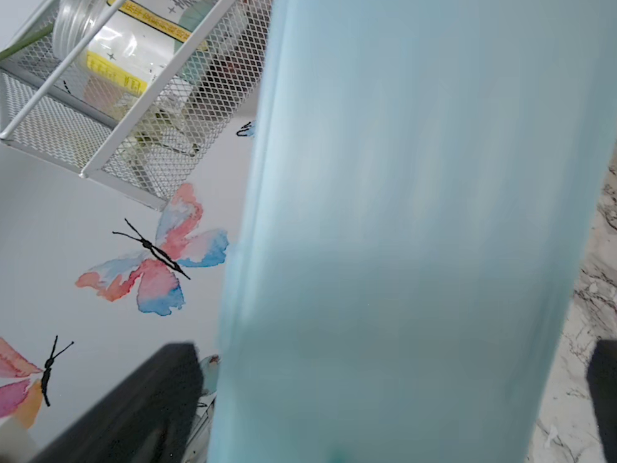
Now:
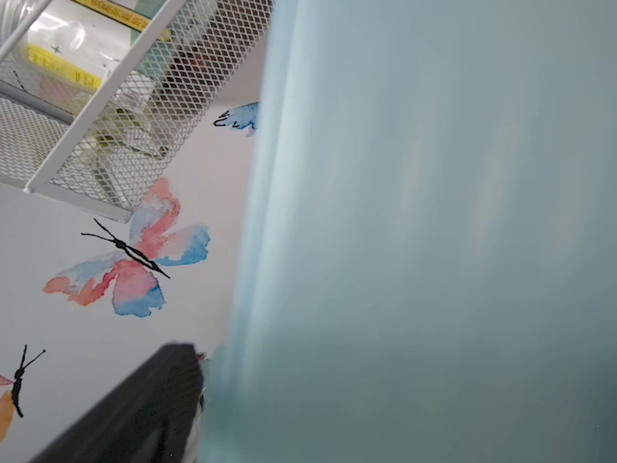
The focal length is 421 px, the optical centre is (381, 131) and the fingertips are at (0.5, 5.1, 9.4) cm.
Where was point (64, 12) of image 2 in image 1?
[120, 25]
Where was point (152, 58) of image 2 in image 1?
[192, 65]
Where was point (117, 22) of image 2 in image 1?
[164, 33]
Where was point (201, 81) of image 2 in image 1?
[231, 86]
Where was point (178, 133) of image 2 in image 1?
[209, 132]
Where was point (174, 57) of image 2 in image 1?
[210, 64]
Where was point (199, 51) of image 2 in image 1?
[231, 60]
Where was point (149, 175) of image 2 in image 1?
[181, 170]
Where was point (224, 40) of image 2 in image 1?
[253, 51]
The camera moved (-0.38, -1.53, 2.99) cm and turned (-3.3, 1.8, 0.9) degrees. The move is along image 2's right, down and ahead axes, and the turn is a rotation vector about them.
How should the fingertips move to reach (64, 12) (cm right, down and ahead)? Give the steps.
Same point in image 1: (120, 25)
Lens distortion: small
Without the rotation = (120, 25) rotated by (3.3, -1.8, -0.9) degrees = (95, 1)
Shift in x = 95 - 64 = 31 px
Pixels from centre = 95 - 381 = -286 px
Depth = (focal length · move right - pixels from centre · move ahead) / shift = (421 · (-0.38) - (-286) · 2.99) / 31 = (-159.98 - (-855.14)) / 31 = 695.16 / 31 = 22.4 cm
Right of the camera ≈ -16.9 cm
Down from the camera ≈ -5.9 cm
From the fingertips = (right, down, depth) - fingertips = (-16.9, -5.9, 22.4) - (0.5, 5.1, 9.4) = (-17.4, -11.0, 13.0) cm
Between the fingers? no
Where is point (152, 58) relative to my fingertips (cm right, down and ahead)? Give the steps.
Same point in image 1: (192, 65)
Lens distortion: small, but non-square pixels can throw off triangulation
Estimated depth ≈ 24.0 cm
Right of the camera ≈ -13.1 cm
Down from the camera ≈ -3.9 cm
From the fingertips = (right, down, depth) - fingertips = (-13.1, -3.9, 24.0) - (0.5, 5.1, 9.4) = (-13.6, -9.0, 14.6) cm
Between the fingers? no
